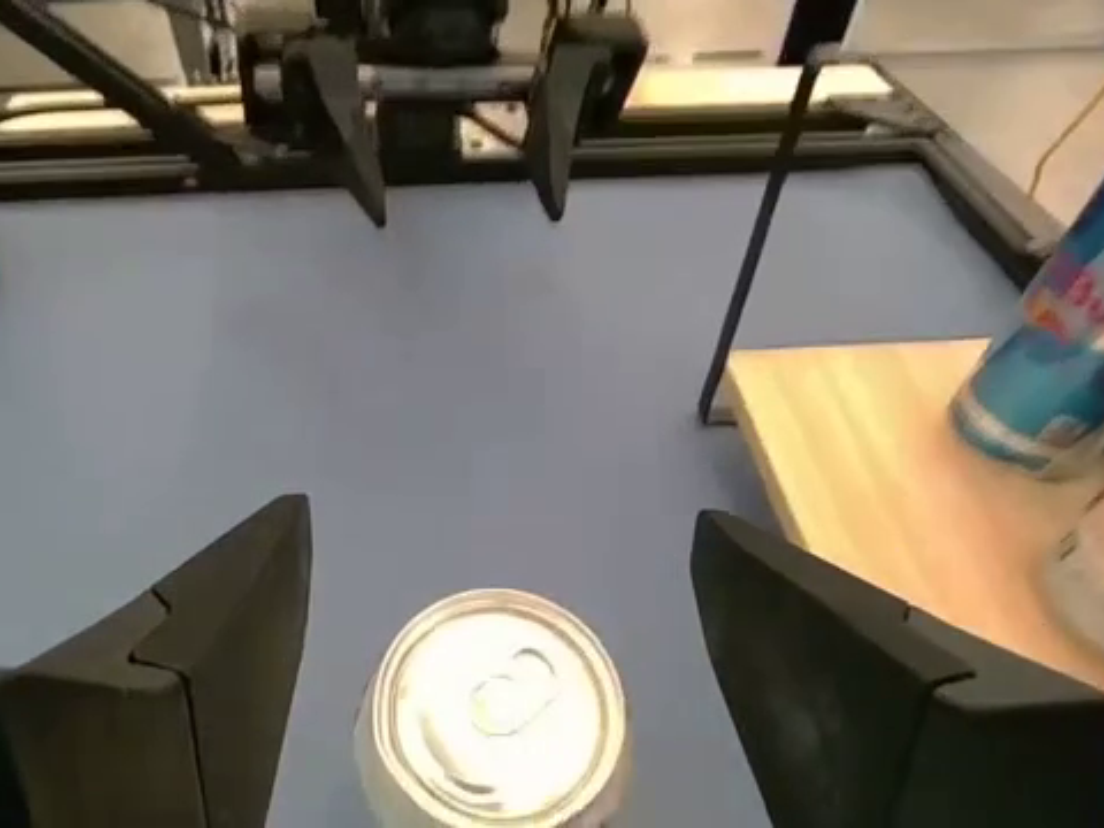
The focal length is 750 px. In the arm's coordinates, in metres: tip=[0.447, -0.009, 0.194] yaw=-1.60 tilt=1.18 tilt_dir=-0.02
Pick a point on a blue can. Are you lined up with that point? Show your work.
Blue can: pixel (1070, 369)
Where the gripper would land, going straight down: (504, 744)
Offset right in the image ≈ 0.208 m
Offset up in the image ≈ 0.134 m
Image right, in the arm's axes = (cos(yaw), sin(yaw)) = (cos(-1.60), sin(-1.60)) = (-0.029, -1.000)
Image up, in the arm's axes = (-sin(yaw), cos(yaw)) = (1.000, -0.029)
Move = offset right * image right + offset up * image up = 0.208 * (-0.029, -1.000) + 0.134 * (1.000, -0.029) = (0.128, -0.212) m
Target = tip + move = (0.447, -0.009) + (0.128, -0.212) = (0.575, -0.221) m
Length of the move = sqrt(0.128^2 + (-0.212)^2) = 0.248 m
Lined up (within 0.02 m)? 0.248 >= 0.02, so no
